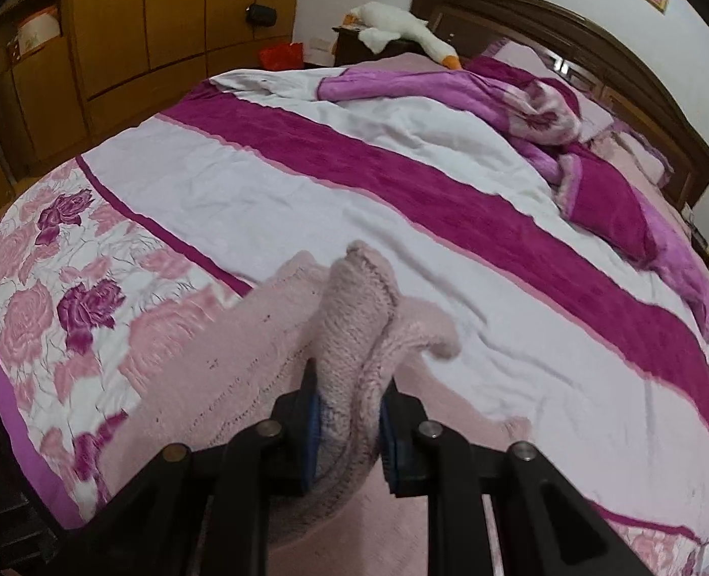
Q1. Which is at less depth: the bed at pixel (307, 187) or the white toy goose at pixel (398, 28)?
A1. The bed.

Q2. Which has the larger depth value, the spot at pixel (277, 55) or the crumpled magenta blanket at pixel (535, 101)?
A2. The spot at pixel (277, 55).

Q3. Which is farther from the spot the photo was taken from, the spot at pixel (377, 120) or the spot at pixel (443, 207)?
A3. The spot at pixel (377, 120).

